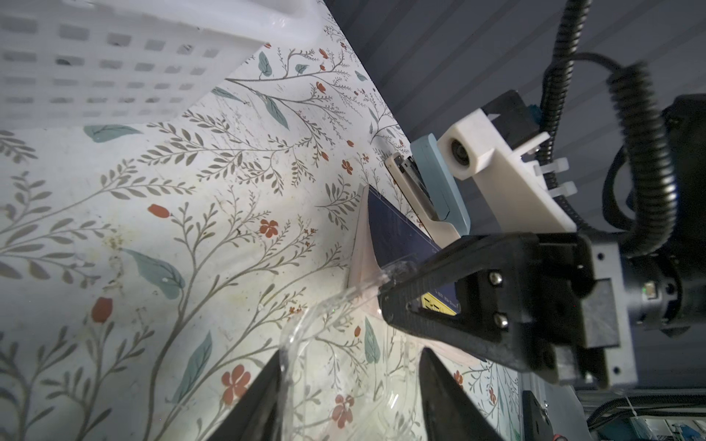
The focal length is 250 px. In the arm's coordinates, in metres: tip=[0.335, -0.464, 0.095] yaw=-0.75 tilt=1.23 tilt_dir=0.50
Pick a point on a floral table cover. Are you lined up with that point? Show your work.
Floral table cover: pixel (177, 230)
Where the gripper would land, going straight down: (265, 379)
Gap right in the image: about -0.068 m
Gap up in the image: about 0.063 m
Image right, in the arm's axes = (cos(yaw), sin(yaw)) = (cos(-0.75), sin(-0.75)) = (0.732, -0.682)
Image up, in the arm's axes = (-sin(yaw), cos(yaw)) = (0.682, 0.732)
Move = gap right * image right + gap up * image up = -0.068 * (0.732, -0.682) + 0.063 * (0.682, 0.732) = (-0.007, 0.092) m
Target = tip + move = (0.335, -0.464) + (-0.007, 0.092) = (0.328, -0.372) m
Distance to move = sqrt((-0.007)^2 + 0.092^2) = 0.092 m
Lined up (within 0.02 m)? 0.092 >= 0.02, so no
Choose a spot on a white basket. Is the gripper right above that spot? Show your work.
White basket: pixel (94, 66)
Where the gripper would land, going straight down: (265, 379)
Gap right in the image: about -0.112 m
Gap up in the image: about 0.078 m
Image right, in the arm's axes = (cos(yaw), sin(yaw)) = (cos(-0.75), sin(-0.75)) = (0.732, -0.682)
Image up, in the arm's axes = (-sin(yaw), cos(yaw)) = (0.682, 0.732)
Move = gap right * image right + gap up * image up = -0.112 * (0.732, -0.682) + 0.078 * (0.682, 0.732) = (-0.029, 0.133) m
Target = tip + move = (0.335, -0.464) + (-0.029, 0.133) = (0.306, -0.331) m
Distance to move = sqrt((-0.029)^2 + 0.133^2) = 0.136 m
Lined up (within 0.02 m)? 0.136 >= 0.02, so no
